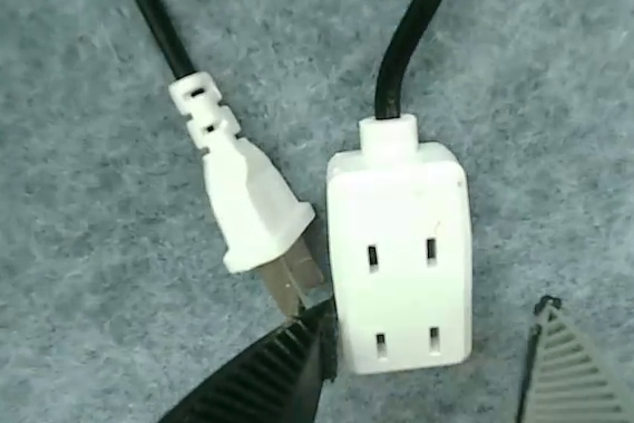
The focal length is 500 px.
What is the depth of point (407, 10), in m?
0.094
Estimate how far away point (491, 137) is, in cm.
11.0
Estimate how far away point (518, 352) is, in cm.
13.9
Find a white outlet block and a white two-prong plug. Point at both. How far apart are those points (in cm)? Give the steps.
White outlet block: at (400, 252), depth ~ 10.4 cm
White two-prong plug: at (254, 207), depth ~ 9.9 cm
Gap in the image plane ~ 3.1 cm
Depth gap = 10.4 - 9.9 = 0.5 cm
Distance = sqrt(gap in the image plane**2 + depth gap**2) = sqrt(3.1**2 + 0.5**2) = 3.1 cm
